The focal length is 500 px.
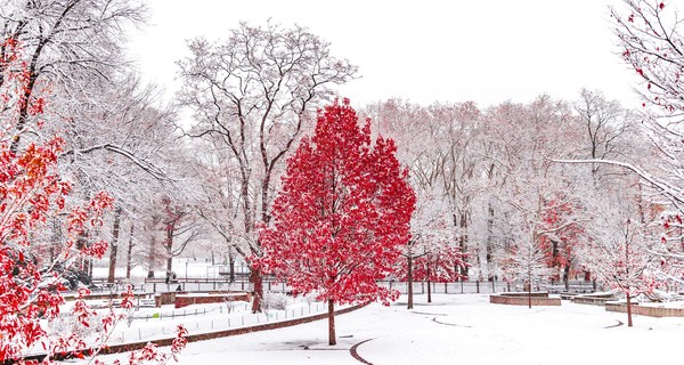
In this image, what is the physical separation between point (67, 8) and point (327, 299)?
11735 millimetres

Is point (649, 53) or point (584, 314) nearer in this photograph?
point (649, 53)

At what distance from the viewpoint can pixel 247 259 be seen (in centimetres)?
2656

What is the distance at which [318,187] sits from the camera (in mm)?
17891

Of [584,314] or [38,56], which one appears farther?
[584,314]

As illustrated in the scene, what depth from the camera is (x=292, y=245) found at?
1725 cm

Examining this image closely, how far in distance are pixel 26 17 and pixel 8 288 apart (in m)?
9.24

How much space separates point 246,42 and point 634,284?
22.2 m

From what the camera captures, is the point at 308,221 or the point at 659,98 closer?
the point at 659,98

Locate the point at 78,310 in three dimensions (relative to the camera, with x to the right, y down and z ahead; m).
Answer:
(-3.15, 1.53, 6.01)

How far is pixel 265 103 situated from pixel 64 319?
15.1 m

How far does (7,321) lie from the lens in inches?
203

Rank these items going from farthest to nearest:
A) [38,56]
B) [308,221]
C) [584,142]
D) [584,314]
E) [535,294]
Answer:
[584,142] > [535,294] > [584,314] > [308,221] > [38,56]

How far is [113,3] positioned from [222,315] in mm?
16345

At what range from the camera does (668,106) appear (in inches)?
234

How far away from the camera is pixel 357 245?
17.0 m

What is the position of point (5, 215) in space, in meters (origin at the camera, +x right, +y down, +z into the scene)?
(-3.37, 0.32, 5.03)

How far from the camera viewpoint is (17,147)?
12.5 m

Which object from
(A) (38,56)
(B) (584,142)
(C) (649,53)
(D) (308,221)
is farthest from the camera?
(B) (584,142)

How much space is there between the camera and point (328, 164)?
17859 millimetres

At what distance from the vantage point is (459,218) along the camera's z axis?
54.1 meters

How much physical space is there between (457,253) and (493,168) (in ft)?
42.6

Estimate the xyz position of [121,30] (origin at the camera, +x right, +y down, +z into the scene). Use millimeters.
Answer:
(-6555, -4522, 14953)
